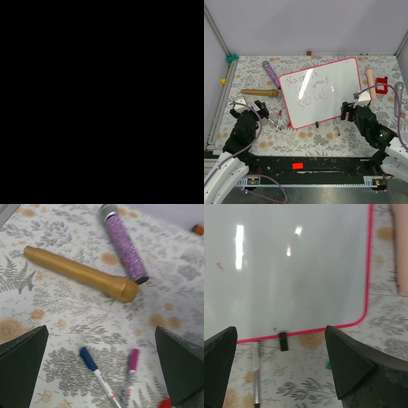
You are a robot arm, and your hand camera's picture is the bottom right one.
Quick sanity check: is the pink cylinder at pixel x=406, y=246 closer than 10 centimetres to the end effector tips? nope
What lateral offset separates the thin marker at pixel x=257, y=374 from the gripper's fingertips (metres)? 0.037 metres left
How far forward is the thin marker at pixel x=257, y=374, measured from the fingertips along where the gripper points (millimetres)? about 23 millimetres
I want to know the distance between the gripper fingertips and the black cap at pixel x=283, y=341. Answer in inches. about 5.5 inches
